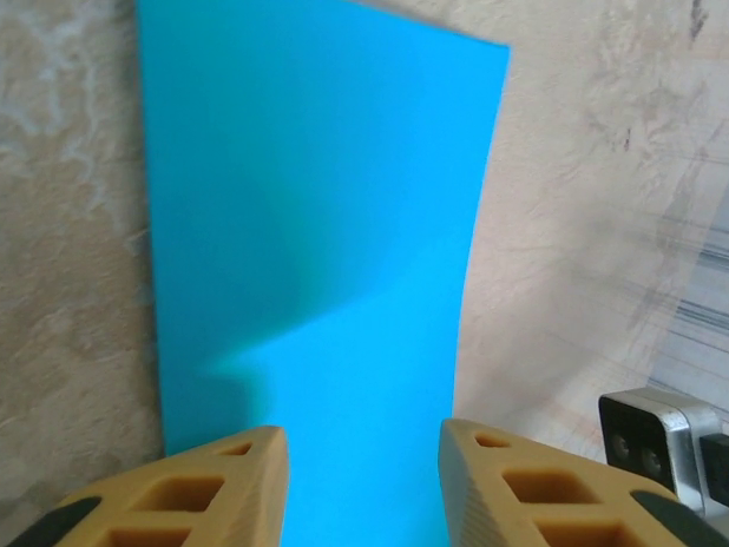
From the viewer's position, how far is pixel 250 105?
7.6cm

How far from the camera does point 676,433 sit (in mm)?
170

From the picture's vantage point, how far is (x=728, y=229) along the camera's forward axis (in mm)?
520

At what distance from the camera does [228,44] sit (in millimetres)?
70

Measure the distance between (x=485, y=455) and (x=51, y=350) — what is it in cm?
6.9

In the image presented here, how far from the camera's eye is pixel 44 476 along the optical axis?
0.07 m

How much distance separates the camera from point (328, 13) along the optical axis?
0.263ft

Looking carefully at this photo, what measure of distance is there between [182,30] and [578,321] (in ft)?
0.83

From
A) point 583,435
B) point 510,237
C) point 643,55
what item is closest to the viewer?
point 510,237

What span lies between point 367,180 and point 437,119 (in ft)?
0.08

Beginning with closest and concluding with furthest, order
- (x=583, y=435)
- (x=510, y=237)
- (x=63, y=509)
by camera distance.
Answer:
(x=63, y=509) < (x=510, y=237) < (x=583, y=435)

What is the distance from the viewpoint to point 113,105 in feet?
0.20

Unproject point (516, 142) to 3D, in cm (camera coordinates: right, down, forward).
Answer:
(4.7, -4.1, 14.2)

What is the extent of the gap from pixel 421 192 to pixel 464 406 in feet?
0.34

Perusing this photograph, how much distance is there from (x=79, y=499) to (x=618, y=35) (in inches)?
8.19

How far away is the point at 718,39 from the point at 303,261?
305 mm

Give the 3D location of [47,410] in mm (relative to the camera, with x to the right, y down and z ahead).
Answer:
(-49, 21, 69)

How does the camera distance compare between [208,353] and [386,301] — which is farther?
[386,301]

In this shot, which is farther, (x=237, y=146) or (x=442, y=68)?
(x=442, y=68)

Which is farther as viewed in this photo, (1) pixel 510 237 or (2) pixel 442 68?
(1) pixel 510 237

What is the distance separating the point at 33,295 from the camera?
63 millimetres

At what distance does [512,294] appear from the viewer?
0.594 feet

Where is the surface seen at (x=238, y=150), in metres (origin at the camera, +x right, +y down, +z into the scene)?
(-0.021, -0.021, 0.077)
